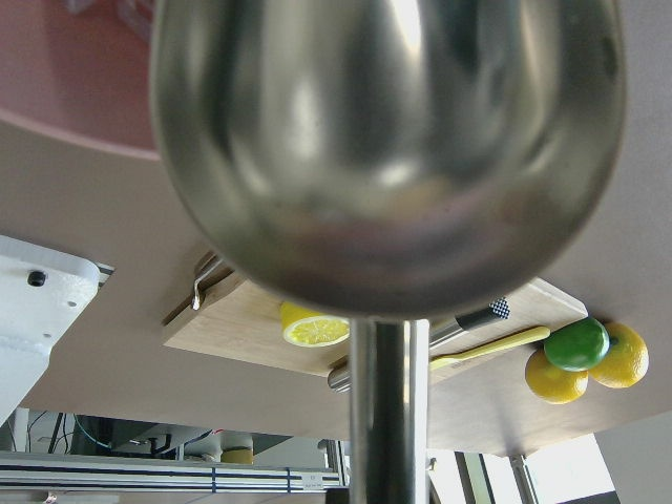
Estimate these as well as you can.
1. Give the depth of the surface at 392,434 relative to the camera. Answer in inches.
3.8
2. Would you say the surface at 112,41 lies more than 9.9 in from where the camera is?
No.
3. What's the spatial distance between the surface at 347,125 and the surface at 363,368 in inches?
2.2
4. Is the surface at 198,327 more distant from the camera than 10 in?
Yes.
